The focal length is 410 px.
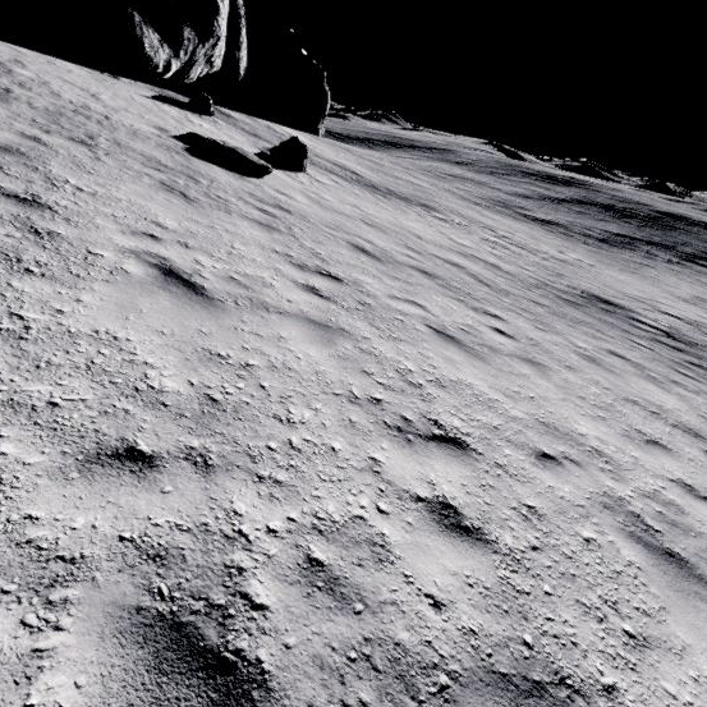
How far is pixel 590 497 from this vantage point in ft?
13.8

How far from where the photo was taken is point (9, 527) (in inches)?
82.5

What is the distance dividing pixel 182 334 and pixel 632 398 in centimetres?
793

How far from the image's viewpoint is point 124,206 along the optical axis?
6413 mm

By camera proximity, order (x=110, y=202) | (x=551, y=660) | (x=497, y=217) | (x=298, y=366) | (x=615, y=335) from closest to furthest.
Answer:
(x=551, y=660) < (x=298, y=366) < (x=110, y=202) < (x=615, y=335) < (x=497, y=217)

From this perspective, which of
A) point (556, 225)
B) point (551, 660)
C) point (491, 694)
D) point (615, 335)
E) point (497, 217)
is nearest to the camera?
point (491, 694)

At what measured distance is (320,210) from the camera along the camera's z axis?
12.5 m

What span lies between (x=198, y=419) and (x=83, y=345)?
3.86ft

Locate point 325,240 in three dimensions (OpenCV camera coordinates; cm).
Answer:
(-62, -258, 941)

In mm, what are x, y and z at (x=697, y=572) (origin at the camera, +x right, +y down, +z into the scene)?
(3290, 2087, 3753)

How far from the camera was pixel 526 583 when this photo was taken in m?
2.91

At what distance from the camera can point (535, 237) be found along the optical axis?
2754 centimetres

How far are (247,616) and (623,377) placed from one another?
917 cm

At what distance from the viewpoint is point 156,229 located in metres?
6.09

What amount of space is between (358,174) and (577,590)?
90.3 feet

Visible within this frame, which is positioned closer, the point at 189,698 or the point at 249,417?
the point at 189,698

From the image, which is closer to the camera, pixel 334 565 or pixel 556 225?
pixel 334 565

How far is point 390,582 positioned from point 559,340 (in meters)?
8.44

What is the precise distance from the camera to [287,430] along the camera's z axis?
11.2ft

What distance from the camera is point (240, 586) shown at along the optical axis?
2219mm

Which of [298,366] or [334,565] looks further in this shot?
[298,366]

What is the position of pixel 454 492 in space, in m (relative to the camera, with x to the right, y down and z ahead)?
(0.88, 1.20, 3.49)

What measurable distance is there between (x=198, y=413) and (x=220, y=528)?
1.02 m
